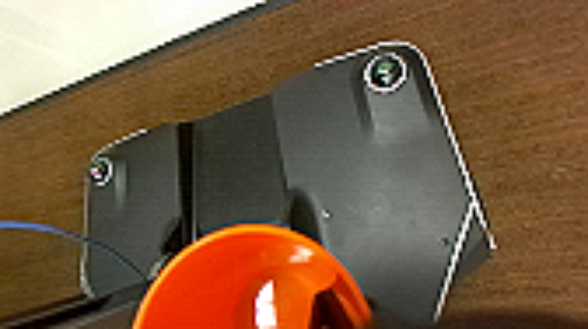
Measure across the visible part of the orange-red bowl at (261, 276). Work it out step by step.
Actual span ~ 6.6 cm
Edges: (159, 276), (348, 276)
Span in the image = 348 - 159 = 189 px
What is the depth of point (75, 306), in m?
0.284
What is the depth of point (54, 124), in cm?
90.0
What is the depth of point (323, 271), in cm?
11.4
